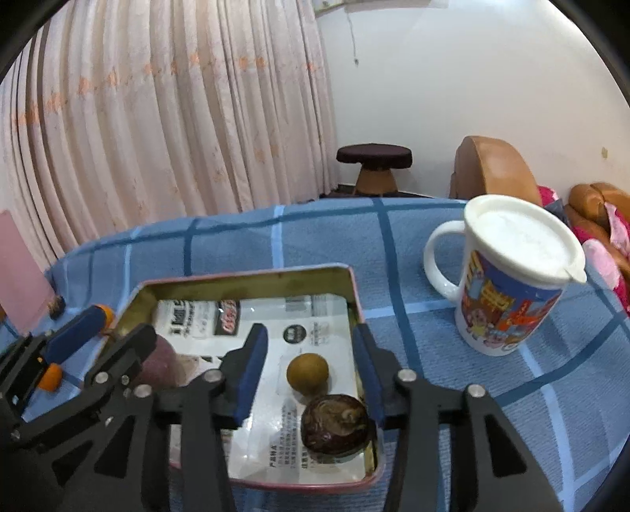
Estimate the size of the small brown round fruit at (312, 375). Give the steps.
Physical span: about 2.7 cm
Endpoints: (286, 373), (329, 377)
Span in pixels = sqrt((329 - 286)^2 + (377 - 373)^2) = 43 px
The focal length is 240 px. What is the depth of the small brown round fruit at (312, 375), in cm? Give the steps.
Distance = focal length * physical span / span in pixels = 240 * 2.7 / 43 = 15.1 cm
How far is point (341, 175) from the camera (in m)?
2.414
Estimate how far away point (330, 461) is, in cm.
10.8
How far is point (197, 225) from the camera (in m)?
0.261
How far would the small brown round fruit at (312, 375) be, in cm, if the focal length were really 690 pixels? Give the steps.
Distance = focal length * physical span / span in pixels = 690 * 2.7 / 43 = 43.3 cm
